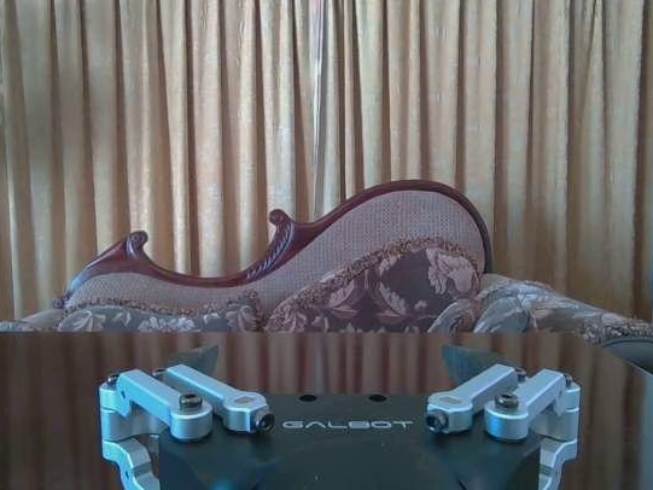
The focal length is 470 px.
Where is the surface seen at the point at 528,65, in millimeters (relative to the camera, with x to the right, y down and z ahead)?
(979, -873, 2321)

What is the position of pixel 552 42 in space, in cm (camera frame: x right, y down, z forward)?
(109.5, -98.4, 232.1)

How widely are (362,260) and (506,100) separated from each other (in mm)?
1312

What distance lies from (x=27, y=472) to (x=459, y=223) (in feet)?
5.376

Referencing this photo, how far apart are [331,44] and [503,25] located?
846 mm

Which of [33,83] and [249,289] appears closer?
[249,289]

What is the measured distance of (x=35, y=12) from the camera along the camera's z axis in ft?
7.465

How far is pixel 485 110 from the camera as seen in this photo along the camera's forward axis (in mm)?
2331

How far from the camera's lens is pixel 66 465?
31.9 cm

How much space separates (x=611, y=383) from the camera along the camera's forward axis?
47.0 cm

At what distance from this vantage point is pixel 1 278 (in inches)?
93.30

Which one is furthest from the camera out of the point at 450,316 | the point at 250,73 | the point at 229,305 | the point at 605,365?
the point at 250,73

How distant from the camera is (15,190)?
2325 mm

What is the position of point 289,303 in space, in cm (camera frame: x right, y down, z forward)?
(-12.5, 19.5, 156.9)

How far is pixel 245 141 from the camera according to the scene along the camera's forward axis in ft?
7.601

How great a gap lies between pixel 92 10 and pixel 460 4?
1814 mm

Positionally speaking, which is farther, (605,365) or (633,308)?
(633,308)

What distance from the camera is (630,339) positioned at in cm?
96.4

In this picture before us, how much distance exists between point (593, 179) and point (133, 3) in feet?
7.979

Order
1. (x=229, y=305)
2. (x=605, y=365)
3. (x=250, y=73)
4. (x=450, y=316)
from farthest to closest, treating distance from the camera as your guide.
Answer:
(x=250, y=73) → (x=229, y=305) → (x=450, y=316) → (x=605, y=365)

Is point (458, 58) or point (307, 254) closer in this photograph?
point (307, 254)

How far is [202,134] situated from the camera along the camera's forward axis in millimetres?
2321

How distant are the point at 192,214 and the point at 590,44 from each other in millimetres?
2130
